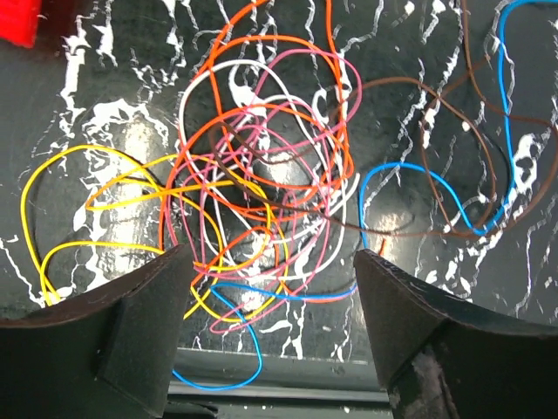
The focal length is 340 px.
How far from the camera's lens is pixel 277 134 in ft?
0.722

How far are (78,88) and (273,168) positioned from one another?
0.123 meters

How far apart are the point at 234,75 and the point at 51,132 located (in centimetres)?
11.2

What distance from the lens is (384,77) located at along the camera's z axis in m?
0.225

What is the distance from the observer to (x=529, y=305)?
11.54 inches

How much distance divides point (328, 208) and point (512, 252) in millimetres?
166

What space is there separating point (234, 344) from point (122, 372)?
17.3 cm

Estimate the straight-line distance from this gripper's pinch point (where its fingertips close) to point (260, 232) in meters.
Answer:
0.083

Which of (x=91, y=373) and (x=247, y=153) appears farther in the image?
(x=247, y=153)

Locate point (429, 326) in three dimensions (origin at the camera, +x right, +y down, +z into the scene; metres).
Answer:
(0.035, 0.026, 0.078)

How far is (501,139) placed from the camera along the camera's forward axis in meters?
0.252

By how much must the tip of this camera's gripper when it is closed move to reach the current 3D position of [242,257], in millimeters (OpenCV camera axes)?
(-24, 11, 83)

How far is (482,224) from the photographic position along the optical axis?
26.5cm

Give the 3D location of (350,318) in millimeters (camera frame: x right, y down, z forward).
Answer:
(54, 81, 261)

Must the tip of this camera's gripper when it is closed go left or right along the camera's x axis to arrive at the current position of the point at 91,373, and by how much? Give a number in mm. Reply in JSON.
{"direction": "left", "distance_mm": 37}

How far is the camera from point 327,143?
22.8 cm

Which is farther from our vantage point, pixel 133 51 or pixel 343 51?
pixel 343 51

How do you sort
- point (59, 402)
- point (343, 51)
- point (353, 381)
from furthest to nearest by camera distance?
point (353, 381) > point (343, 51) > point (59, 402)

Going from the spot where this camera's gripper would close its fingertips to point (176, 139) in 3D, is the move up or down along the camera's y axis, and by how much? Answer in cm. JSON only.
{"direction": "up", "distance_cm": 6.4}

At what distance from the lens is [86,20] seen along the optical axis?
18.7cm

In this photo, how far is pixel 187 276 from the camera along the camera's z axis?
138 mm

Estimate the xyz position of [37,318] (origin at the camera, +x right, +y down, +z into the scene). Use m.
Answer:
(-0.049, 0.021, 0.067)

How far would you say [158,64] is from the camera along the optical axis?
0.650ft

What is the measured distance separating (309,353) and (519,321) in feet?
0.678

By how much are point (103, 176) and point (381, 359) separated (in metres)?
0.183

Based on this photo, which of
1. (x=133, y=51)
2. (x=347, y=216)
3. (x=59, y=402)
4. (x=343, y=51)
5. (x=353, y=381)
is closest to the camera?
(x=59, y=402)

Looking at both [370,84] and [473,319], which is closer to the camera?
[473,319]
